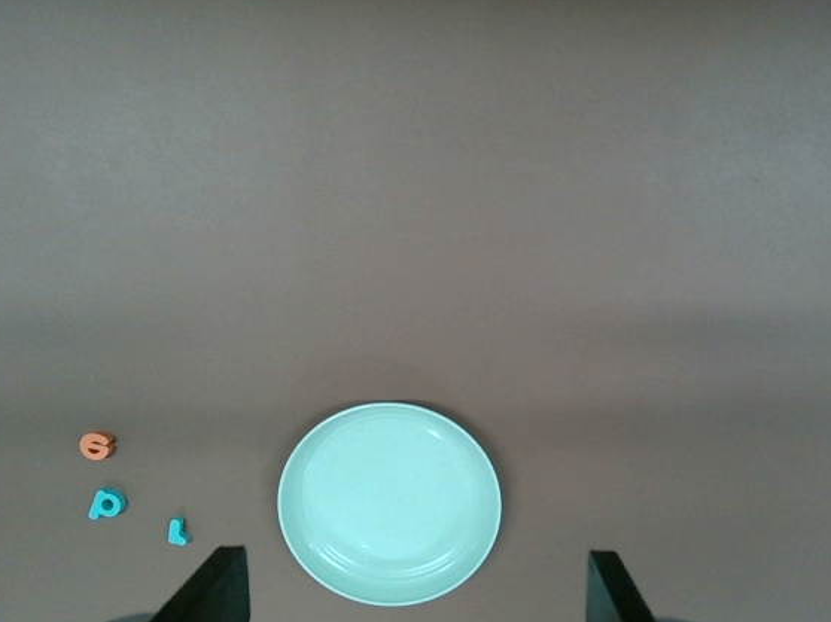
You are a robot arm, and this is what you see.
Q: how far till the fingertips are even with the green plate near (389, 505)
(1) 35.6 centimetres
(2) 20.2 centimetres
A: 1
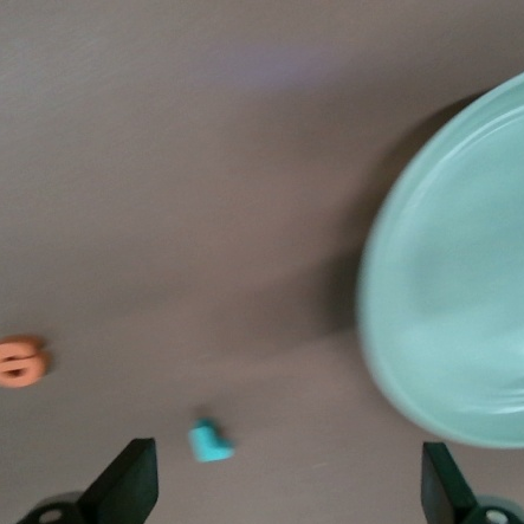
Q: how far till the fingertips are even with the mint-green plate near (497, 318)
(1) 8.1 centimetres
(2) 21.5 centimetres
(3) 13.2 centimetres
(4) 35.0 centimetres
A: 1
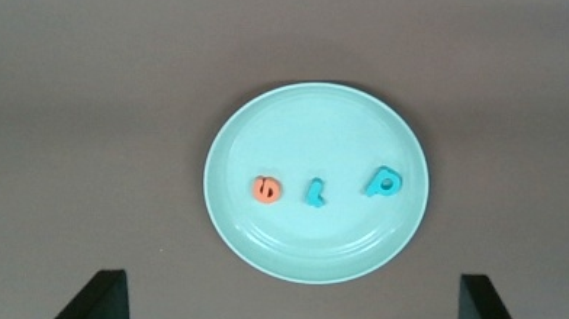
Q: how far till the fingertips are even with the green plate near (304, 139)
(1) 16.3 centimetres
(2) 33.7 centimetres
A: 2
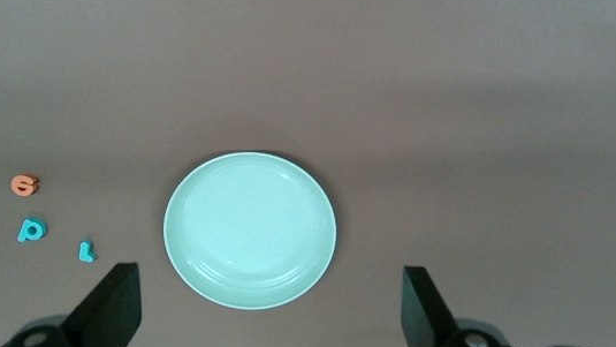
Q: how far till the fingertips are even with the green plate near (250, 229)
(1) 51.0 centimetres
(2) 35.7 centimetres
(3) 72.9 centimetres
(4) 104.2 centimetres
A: 2
